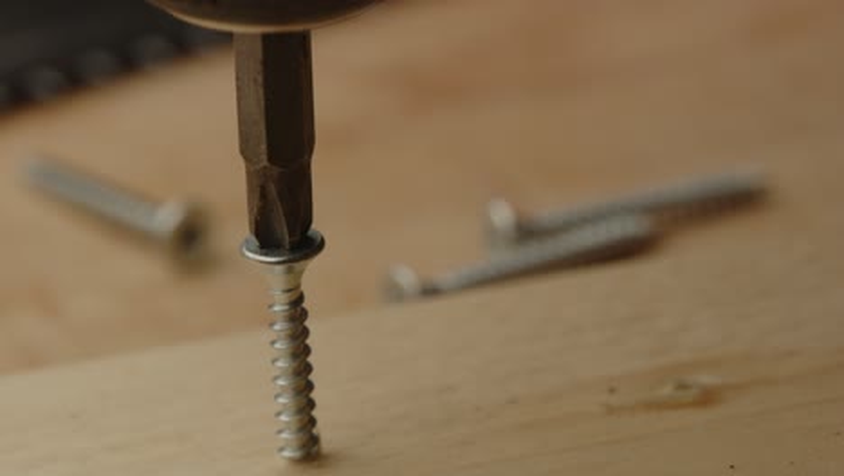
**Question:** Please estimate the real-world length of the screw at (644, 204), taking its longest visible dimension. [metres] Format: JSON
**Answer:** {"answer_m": 0.04}

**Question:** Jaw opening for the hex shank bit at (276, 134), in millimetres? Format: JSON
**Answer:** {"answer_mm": 6}

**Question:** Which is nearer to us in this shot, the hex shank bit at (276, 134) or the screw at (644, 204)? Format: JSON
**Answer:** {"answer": "hex shank bit"}

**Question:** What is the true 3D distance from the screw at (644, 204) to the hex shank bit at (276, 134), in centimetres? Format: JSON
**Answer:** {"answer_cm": 12}

